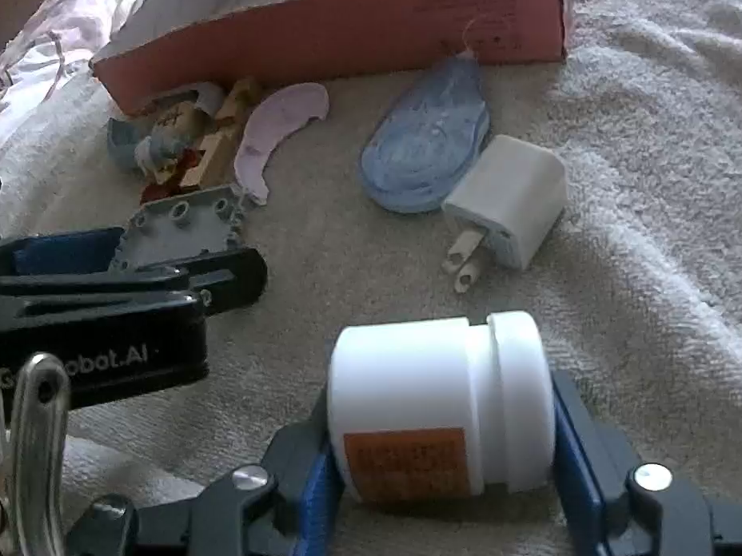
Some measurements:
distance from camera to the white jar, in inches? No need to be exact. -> 3 in
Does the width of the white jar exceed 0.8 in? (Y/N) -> Y
